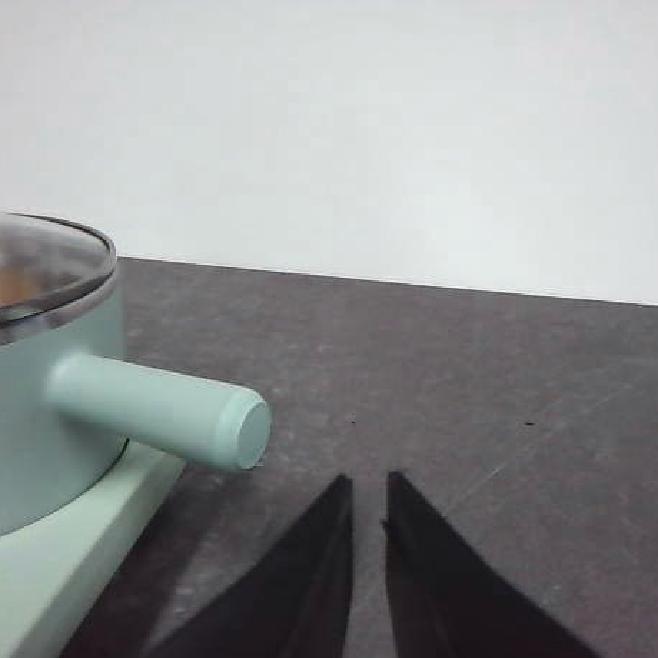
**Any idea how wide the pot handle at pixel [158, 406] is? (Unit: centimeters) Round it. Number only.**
3

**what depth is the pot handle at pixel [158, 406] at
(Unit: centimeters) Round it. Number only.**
24

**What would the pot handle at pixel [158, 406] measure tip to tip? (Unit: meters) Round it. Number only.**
0.09

